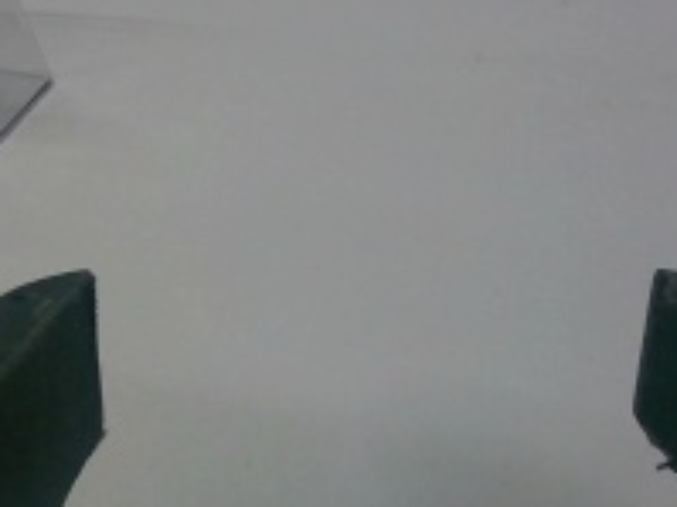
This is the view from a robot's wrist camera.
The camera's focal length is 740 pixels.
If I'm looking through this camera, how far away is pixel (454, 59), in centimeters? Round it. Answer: Close to 28 centimeters.
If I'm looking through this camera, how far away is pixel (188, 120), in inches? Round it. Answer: 11 inches from the camera.
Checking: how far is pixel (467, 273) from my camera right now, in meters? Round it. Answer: I'd say 0.21 meters.
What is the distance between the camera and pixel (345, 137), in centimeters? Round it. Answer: 26 centimeters.
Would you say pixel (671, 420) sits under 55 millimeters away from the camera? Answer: No
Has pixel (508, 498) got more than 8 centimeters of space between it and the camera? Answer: Yes
